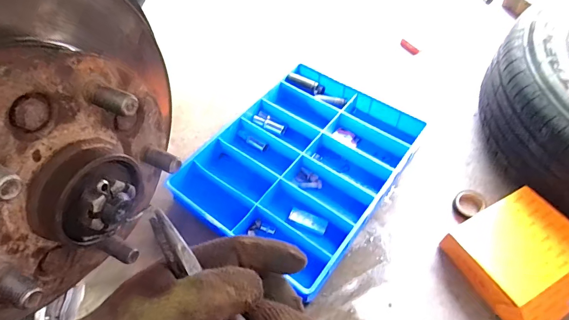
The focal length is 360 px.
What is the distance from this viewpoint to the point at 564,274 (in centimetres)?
55.0

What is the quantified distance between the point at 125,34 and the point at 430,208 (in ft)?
2.066

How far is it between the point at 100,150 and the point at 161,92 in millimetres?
121

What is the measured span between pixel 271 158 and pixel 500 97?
45.9 centimetres

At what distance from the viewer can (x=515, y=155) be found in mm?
650

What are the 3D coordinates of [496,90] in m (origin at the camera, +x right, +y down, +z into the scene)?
(0.414, -0.136, 0.697)

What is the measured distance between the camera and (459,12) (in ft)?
2.872

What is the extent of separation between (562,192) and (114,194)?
2.297 feet

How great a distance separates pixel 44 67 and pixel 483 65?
910 millimetres

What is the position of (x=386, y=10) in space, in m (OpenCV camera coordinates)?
(0.275, -0.403, 0.964)

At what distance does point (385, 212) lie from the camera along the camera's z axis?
28.08 inches

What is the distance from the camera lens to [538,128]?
0.604 metres

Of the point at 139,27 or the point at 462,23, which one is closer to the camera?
the point at 139,27

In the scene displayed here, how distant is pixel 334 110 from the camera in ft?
2.599

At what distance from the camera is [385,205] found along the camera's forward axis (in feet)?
2.361

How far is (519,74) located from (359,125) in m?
0.305

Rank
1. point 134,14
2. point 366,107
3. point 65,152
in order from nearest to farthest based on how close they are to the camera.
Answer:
1. point 65,152
2. point 134,14
3. point 366,107

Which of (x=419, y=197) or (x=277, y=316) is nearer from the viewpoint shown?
(x=277, y=316)

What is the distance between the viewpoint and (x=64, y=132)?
204mm

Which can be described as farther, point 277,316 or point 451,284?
point 451,284

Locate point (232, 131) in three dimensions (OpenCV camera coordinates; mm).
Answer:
(-112, -61, 772)

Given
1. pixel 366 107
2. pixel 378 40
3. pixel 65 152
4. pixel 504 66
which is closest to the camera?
pixel 65 152

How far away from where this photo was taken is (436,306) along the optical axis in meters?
0.598
